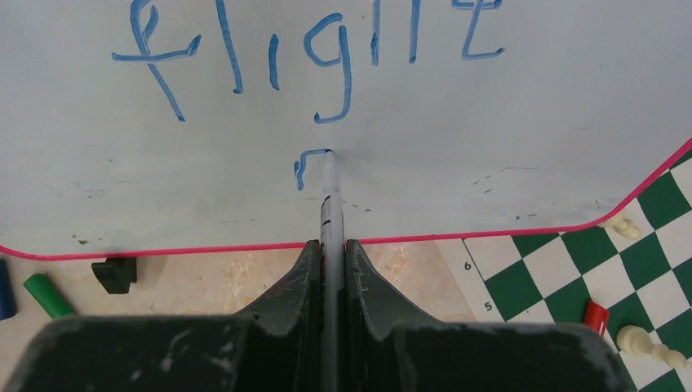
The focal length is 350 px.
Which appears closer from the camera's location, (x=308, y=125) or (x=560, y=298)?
(x=308, y=125)

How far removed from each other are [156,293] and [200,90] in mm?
176

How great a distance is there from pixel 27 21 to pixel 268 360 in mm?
159

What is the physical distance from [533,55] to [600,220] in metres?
0.179

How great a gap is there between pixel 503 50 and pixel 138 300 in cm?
28.2

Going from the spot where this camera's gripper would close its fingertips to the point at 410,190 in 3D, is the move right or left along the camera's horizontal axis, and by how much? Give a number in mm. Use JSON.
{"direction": "right", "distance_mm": 43}

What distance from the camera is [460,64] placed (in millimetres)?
157

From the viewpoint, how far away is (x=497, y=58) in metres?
0.156

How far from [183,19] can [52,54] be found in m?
0.053

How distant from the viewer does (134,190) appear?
0.187m

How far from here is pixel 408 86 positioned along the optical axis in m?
0.162

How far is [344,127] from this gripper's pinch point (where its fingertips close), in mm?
61

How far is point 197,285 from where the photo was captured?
26.1 centimetres

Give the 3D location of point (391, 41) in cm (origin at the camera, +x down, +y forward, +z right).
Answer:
(-6.5, 14.5, 1.9)

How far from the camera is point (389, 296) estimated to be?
0.084 m

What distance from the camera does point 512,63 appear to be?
0.522 ft

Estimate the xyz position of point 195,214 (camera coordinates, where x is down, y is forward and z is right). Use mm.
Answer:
(9, 206, -89)

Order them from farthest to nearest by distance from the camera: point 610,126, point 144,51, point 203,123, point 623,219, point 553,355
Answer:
point 623,219, point 610,126, point 203,123, point 144,51, point 553,355

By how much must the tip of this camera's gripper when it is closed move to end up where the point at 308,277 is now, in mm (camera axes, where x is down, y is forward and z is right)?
(1, -53, -6)

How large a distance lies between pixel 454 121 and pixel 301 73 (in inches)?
3.21

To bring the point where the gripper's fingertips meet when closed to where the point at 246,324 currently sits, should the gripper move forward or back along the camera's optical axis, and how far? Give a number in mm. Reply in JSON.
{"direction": "back", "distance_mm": 116}

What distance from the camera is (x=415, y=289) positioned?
275 millimetres

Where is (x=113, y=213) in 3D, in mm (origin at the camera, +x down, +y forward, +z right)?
(9, 198, -132)

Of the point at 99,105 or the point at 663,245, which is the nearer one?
the point at 99,105

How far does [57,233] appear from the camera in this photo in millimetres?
203

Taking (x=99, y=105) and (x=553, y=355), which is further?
(x=99, y=105)

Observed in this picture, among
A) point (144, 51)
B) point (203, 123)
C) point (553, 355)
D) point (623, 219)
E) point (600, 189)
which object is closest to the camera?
point (553, 355)
